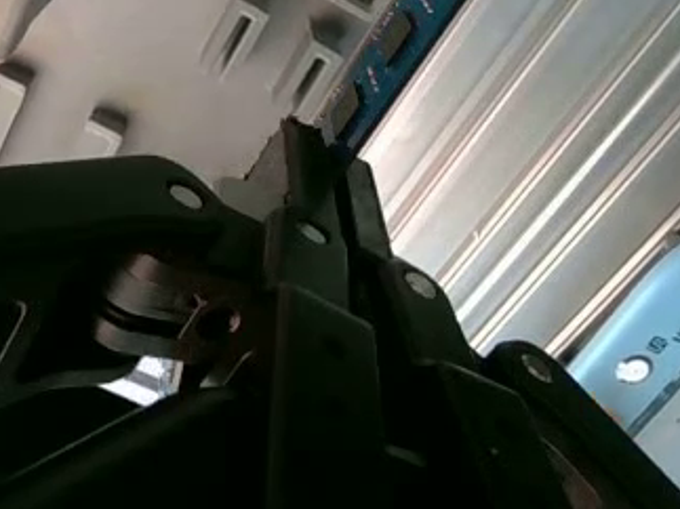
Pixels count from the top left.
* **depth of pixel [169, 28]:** 35.7 centimetres
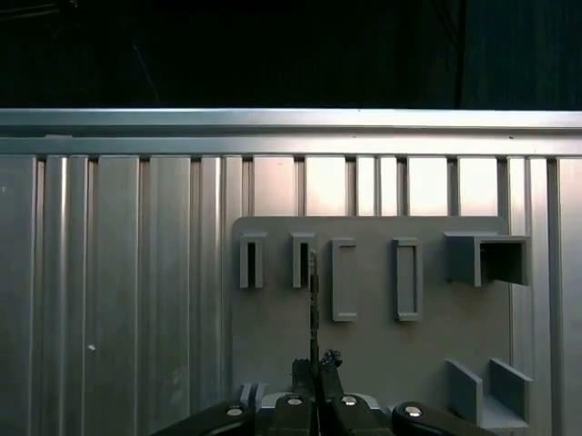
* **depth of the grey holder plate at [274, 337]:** 26.5 centimetres
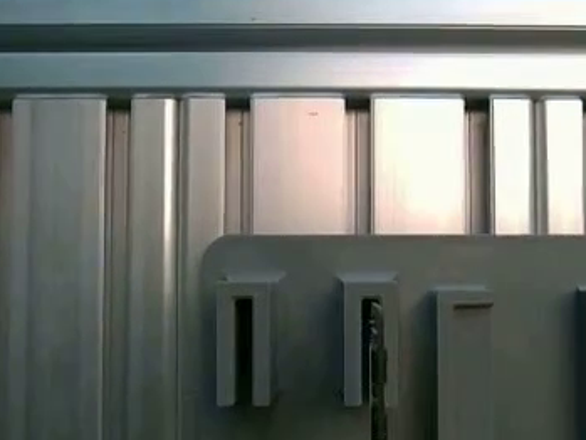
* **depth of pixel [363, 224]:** 21.8 centimetres
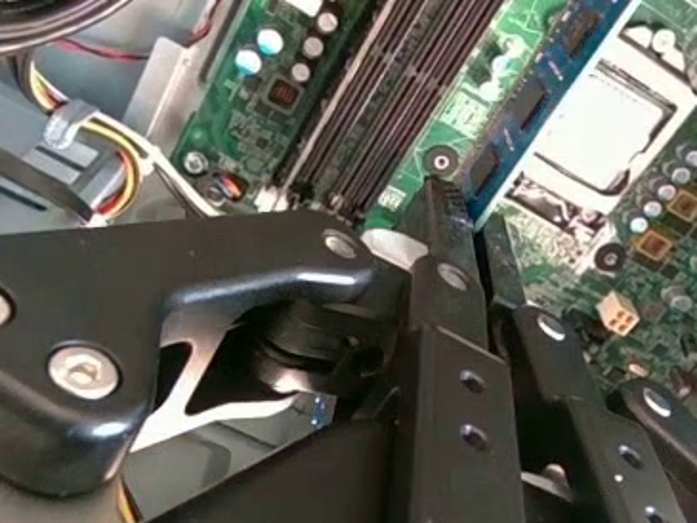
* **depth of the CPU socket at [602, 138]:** 24.9 centimetres
